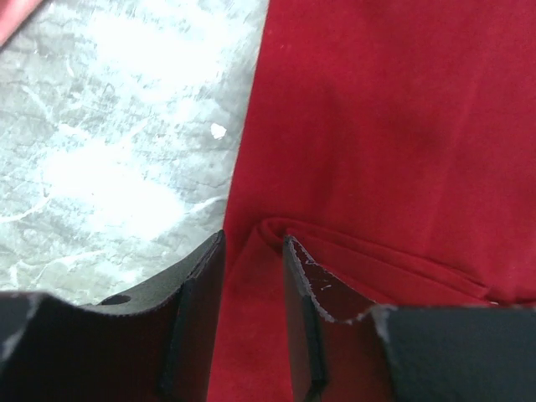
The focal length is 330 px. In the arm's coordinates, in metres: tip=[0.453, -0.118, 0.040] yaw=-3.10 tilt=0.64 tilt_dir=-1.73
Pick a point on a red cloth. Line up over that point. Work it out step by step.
Red cloth: pixel (388, 151)
Spot straight below the gripper: (250, 229)
Error right in the picture ≈ 0.067 m
Error up in the picture ≈ 0.039 m
Picture right, in the arm's axes = (cos(yaw), sin(yaw)) = (cos(-3.10), sin(-3.10)) = (-0.999, -0.042)
Picture up, in the arm's axes = (-sin(yaw), cos(yaw)) = (0.042, -0.999)
Move = error right · picture right + error up · picture up = 0.067 · (-0.999, -0.042) + 0.039 · (0.042, -0.999) = (-0.065, -0.042) m
Target = tip + move = (0.453, -0.118) + (-0.065, -0.042) = (0.388, -0.160) m
Length of the move = √((-0.065)² + (-0.042)²) = 0.077 m
Lined up to begin with (within 0.02 m)? 0.077 ≥ 0.02, so no
